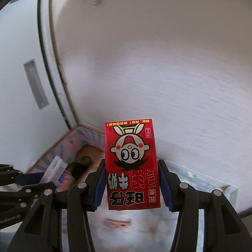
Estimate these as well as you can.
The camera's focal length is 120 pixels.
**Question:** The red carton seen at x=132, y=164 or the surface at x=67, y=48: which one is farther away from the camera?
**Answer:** surface at x=67, y=48

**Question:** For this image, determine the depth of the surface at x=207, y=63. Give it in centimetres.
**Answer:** 13.7

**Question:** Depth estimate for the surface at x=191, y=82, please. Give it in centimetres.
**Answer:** 17.6

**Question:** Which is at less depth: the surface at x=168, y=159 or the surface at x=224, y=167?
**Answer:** surface at x=224, y=167

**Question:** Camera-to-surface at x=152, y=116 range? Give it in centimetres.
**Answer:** 27.5

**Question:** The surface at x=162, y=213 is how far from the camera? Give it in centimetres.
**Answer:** 22.6

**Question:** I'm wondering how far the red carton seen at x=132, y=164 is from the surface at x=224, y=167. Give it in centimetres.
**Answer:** 28.8

